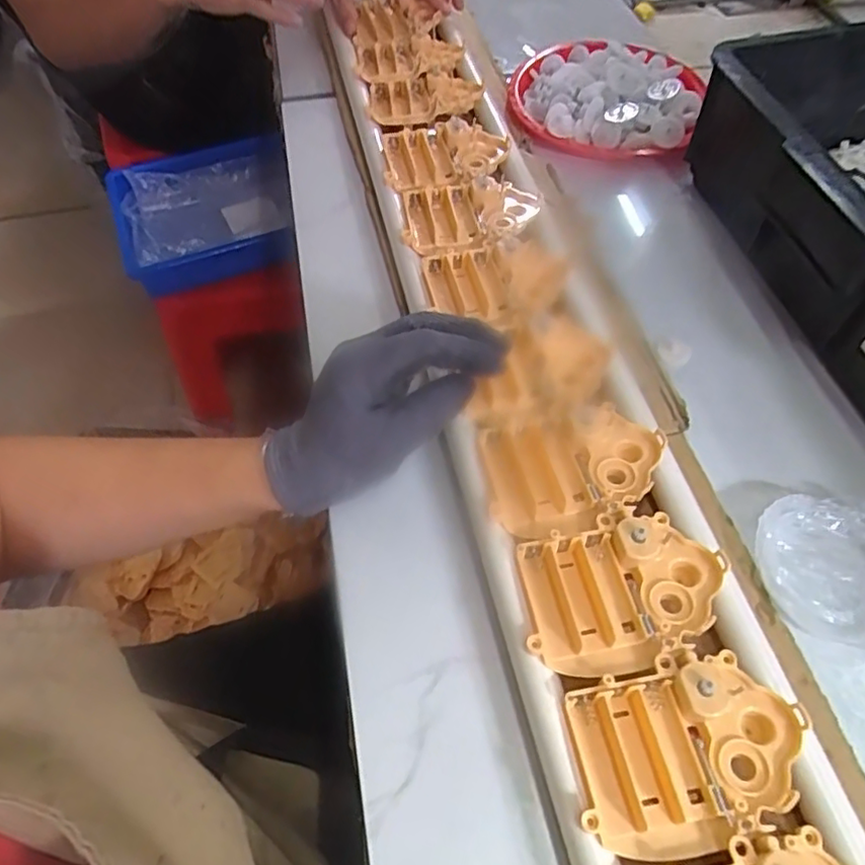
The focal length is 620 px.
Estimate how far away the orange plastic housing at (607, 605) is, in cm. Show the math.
Opposite edges: (518, 574), (725, 574)
Real size ≈ 10.2 cm
Size in pixels = 725 − 518 = 207 px
Distance = focal length × real size / size in pixels = 620 × 10.2 / 207 = 30.6 cm
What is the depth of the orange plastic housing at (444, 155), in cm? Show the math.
Opposite edges: (384, 172), (507, 143)
Real size ≈ 10.1 cm
Size in pixels = √((507 − 384)² + (172 − 143)²) = 126 px
Distance = focal length × real size / size in pixels = 620 × 10.1 / 126 = 49.7 cm
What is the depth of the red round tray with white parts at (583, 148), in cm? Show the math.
Opposite edges: (510, 77), (700, 101)
Real size ≈ 17.4 cm
Size in pixels = √((700 − 510)² + (101 − 77)²) = 192 px
Distance = focal length × real size / size in pixels = 620 × 17.4 / 192 = 56.2 cm
